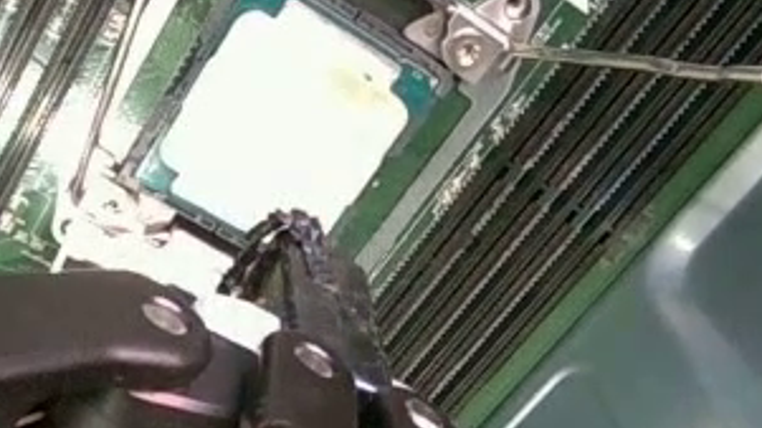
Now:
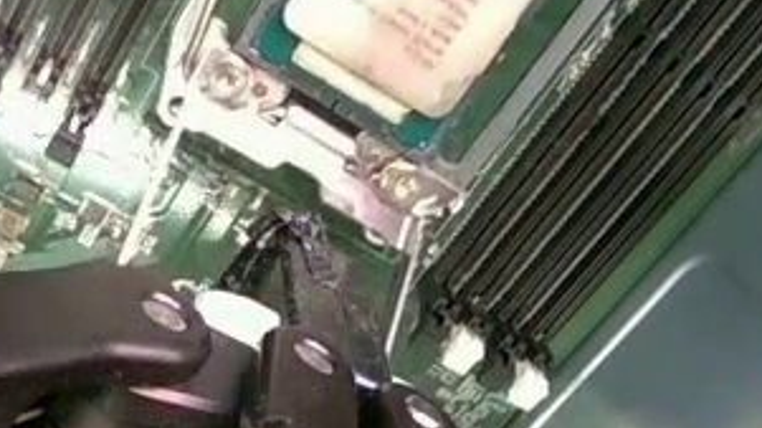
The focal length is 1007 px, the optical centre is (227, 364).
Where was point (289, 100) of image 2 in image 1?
[173, 224]
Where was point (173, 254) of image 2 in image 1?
hidden
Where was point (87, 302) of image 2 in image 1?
on the gripper
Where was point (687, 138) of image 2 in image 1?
[557, 256]
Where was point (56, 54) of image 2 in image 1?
out of view
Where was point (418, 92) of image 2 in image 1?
hidden
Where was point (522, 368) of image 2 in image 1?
out of view
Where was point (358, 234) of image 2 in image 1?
hidden
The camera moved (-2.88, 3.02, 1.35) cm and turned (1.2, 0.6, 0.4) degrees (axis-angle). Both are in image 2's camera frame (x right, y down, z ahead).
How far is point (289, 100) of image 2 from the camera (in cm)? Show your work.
In image 1: (173, 224)
Lens distortion: small
Corrected for the turn = (173, 224) rotated by (-1.2, -0.6, -0.4) degrees = (162, 246)
Shift in y = 246 - 100 = 146 px
Pixels from centre = 246 - 364 = -118 px
Depth = (focal length × move down - pixels from centre × move ahead) / shift = (1007 × 3.02 - (-118) × 1.35) / 146 = (3041.14 - (-159.3)) / 146 = 3200.44 / 146 = 21.9 cm
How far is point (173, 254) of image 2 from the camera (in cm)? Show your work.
In image 1: hidden, so can't triangulate
Estimated depth ≈ 24.4 cm
